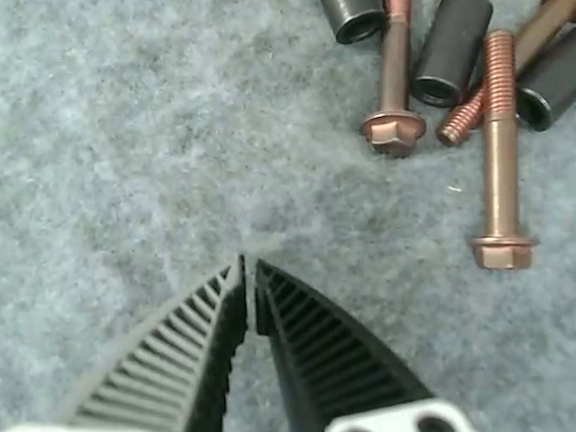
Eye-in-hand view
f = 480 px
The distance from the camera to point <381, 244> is 156 mm.
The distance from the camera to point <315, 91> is 172 mm.
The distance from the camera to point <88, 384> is 89 mm.
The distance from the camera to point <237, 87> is 175 mm.
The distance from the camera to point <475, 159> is 159 mm.
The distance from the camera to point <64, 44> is 188 mm.
